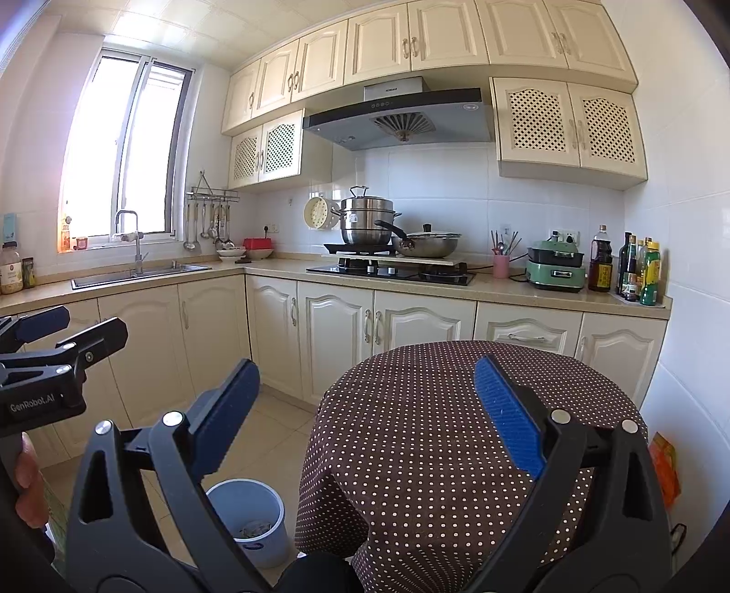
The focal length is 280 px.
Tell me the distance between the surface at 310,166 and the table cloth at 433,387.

roughly 1.531 m

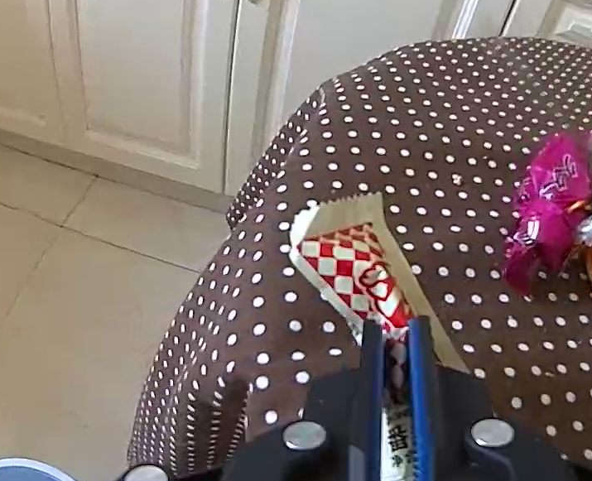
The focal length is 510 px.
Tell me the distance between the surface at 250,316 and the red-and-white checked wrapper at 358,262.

roughly 0.059 m

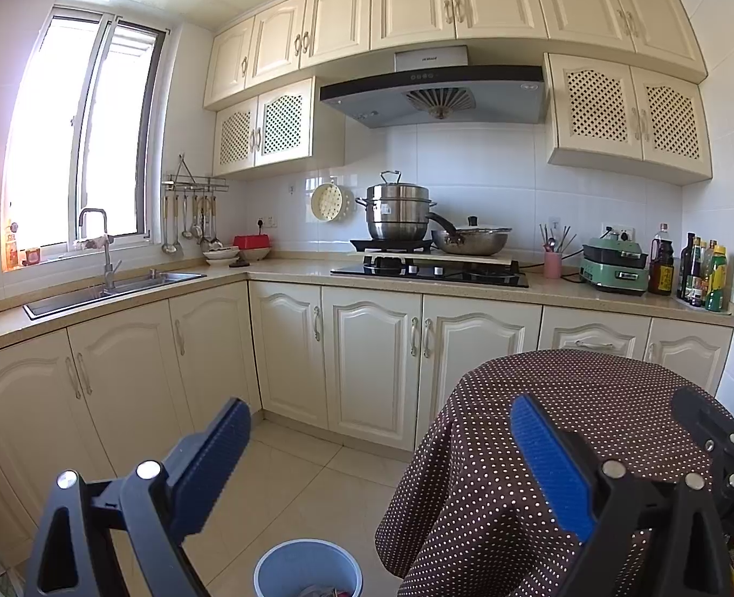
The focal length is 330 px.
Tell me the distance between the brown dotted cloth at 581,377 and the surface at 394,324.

roughly 0.725 m

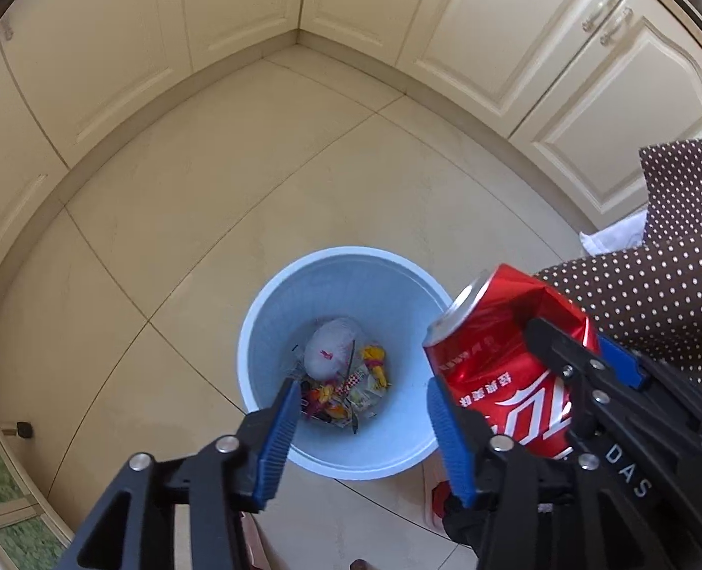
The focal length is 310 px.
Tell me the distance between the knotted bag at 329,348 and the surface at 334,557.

roughly 0.418 m

